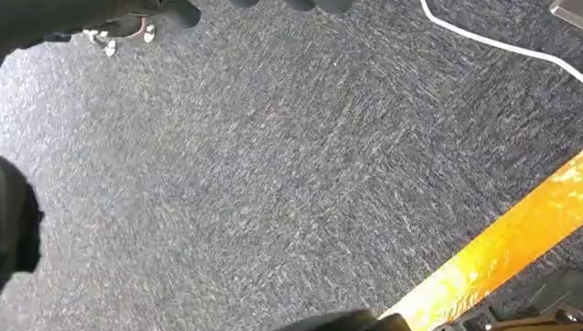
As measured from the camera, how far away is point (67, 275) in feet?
3.576

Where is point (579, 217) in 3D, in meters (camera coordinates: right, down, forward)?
(0.324, 0.058, 0.466)

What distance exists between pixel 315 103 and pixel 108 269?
27.40 inches

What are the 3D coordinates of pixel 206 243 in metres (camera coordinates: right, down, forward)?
(-0.174, 0.158, 0.793)

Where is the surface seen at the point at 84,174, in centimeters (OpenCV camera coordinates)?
(-61.4, 2.8, 111.8)

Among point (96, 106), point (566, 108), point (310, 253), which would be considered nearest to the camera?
point (566, 108)

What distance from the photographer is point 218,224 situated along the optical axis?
0.782m

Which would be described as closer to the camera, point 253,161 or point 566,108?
point 566,108

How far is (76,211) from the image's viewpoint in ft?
3.653

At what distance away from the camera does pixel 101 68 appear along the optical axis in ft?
3.800

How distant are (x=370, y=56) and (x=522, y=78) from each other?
219mm

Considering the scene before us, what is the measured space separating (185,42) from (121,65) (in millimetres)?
283

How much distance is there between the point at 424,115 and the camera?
1.907 ft

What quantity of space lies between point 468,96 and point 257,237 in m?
0.416

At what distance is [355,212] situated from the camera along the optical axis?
62.1cm

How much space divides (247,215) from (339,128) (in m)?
0.240

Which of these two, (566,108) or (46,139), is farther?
(46,139)

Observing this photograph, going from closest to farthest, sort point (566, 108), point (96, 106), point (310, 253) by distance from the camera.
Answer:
point (566, 108) → point (310, 253) → point (96, 106)

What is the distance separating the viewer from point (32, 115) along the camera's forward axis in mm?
1417

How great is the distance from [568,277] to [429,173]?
192 millimetres

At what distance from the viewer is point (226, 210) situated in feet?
2.540

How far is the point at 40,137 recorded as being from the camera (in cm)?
134.6

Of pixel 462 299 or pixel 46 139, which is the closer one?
pixel 462 299
